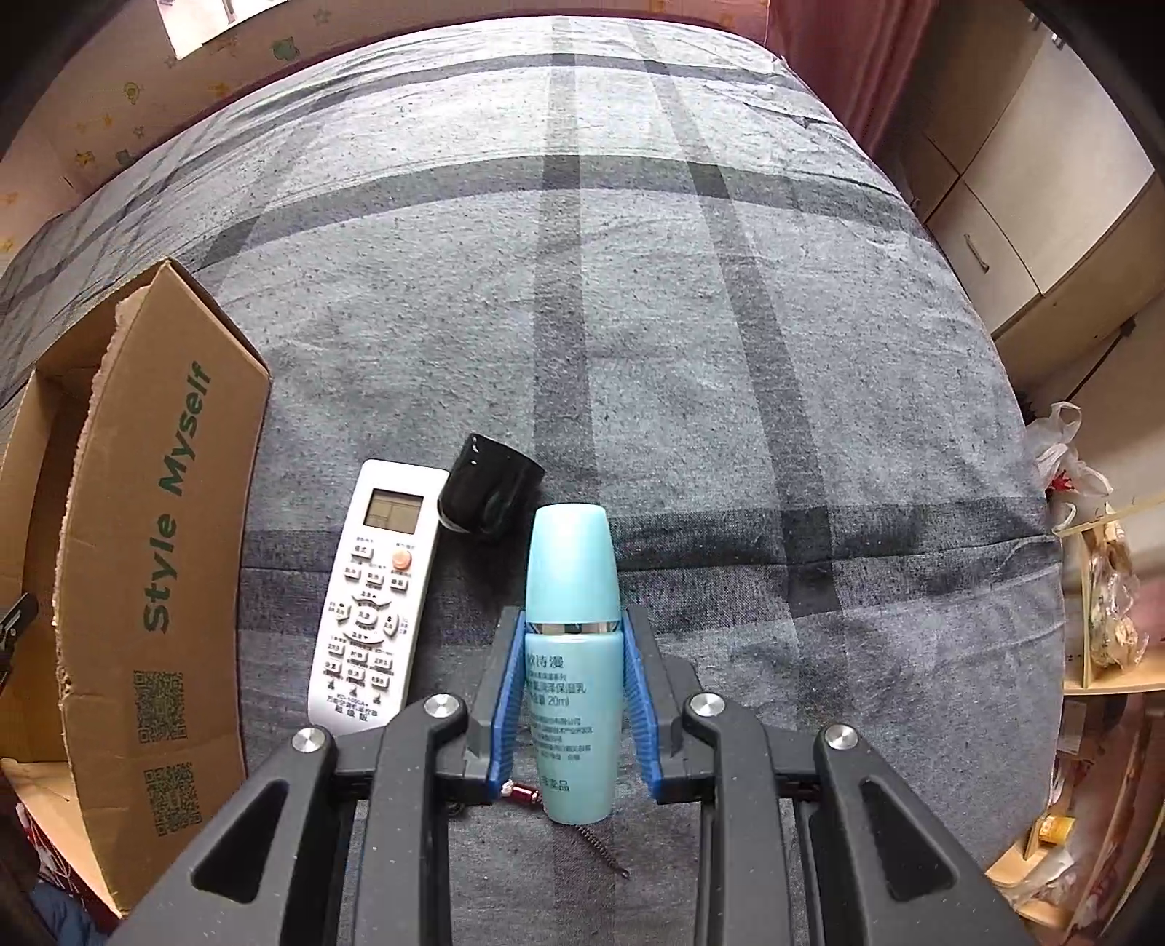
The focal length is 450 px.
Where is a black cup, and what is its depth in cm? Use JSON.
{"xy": [490, 495], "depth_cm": 17.6}
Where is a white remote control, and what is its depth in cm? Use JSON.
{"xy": [372, 597], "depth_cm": 17.7}
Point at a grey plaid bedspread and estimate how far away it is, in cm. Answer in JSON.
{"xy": [729, 364], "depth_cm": 22.5}
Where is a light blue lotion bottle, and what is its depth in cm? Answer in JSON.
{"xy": [574, 656], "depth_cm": 10.0}
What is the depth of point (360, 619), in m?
0.174
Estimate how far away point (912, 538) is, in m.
0.195
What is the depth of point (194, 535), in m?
0.154
